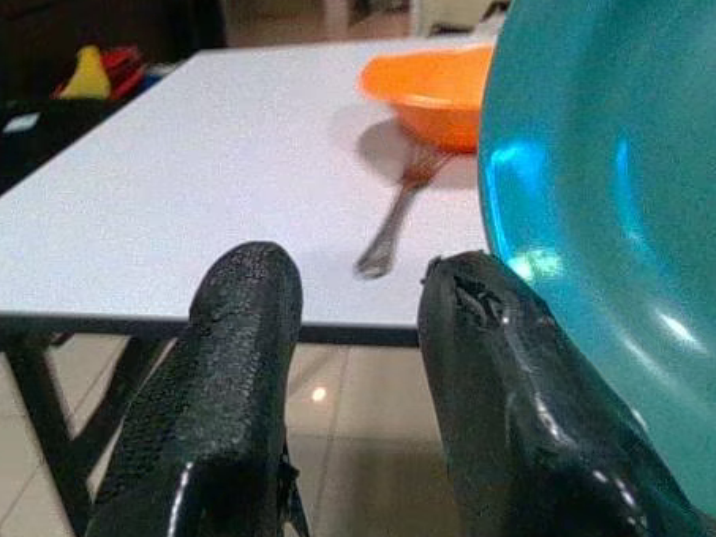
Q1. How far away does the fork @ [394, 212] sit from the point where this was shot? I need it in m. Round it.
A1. 0.48 meters

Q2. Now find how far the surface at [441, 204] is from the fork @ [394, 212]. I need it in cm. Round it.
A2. 4 centimeters

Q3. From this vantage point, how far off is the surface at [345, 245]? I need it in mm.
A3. 444 millimeters

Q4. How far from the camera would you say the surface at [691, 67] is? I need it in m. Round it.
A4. 0.17 meters

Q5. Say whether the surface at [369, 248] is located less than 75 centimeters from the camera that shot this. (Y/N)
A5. Y

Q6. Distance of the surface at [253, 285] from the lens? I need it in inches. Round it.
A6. 3 inches

